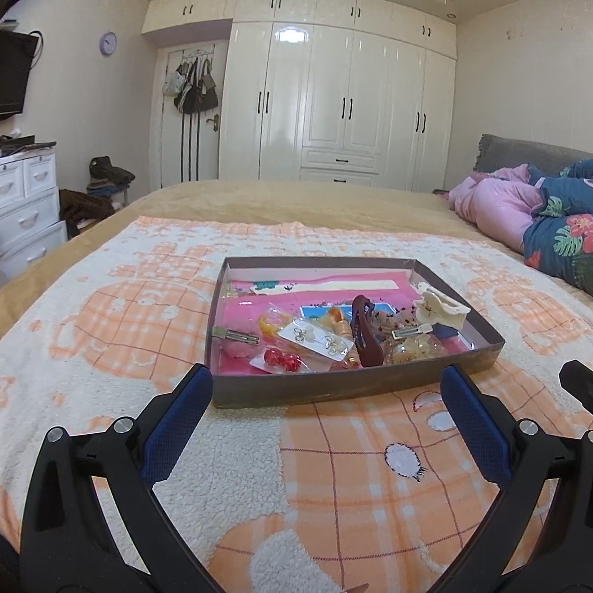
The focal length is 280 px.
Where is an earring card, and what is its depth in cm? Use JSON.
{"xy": [321, 341], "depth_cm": 25.3}
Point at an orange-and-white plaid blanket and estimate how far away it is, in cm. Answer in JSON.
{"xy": [371, 479], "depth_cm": 15.8}
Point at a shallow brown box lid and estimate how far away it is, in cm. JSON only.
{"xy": [252, 392], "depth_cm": 20.0}
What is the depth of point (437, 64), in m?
2.112
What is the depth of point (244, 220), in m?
0.688
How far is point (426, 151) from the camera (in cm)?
259.4
